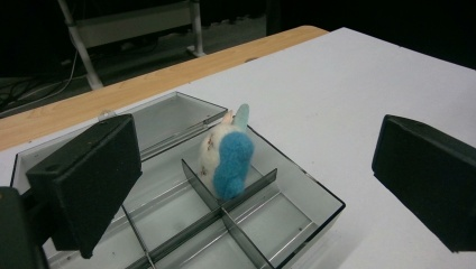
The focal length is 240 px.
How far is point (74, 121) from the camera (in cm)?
31.8
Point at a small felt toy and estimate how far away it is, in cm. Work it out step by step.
Location: (227, 147)
Endpoints: (200, 151), (253, 151)
Size in pixels = 253 - 200 = 53 px
Actual size ~ 4.5 cm
Distance from the camera = focal length * actual size / size in pixels = 240 * 4.5 / 53 = 20.4 cm
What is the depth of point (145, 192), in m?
0.217
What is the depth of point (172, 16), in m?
1.671
